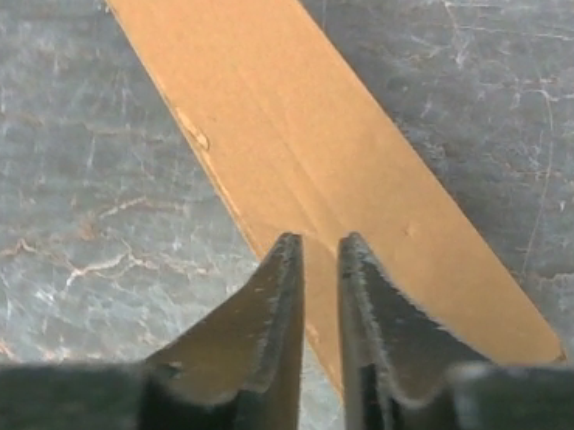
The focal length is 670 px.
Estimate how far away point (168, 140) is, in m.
0.450
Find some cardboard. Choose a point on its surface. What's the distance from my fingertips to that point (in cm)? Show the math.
Where the fingertips would meet: at (320, 245), depth ≈ 15.0 cm
Cardboard: at (318, 174), depth ≈ 21.7 cm
Forward = object depth - fingertip depth = 21.7 - 15.0 = 6.7 cm
Right of the fingertips ≈ -0.1 cm
Down from the fingertips ≈ -1.5 cm
Total distance = √(forward² + right² + down²) = √(6.7² + (-0.1)² + (-1.5)²) = 6.9 cm
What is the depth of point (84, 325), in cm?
41.2
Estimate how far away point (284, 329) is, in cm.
10.2
